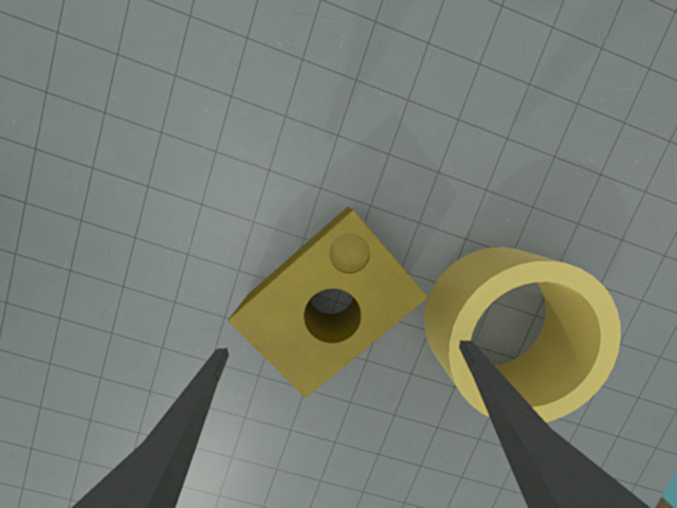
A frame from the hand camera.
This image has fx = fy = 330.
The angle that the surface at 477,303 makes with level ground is 0 degrees.
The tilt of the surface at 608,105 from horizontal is 0 degrees.
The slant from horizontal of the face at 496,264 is 90 degrees.
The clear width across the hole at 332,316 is 3 cm.
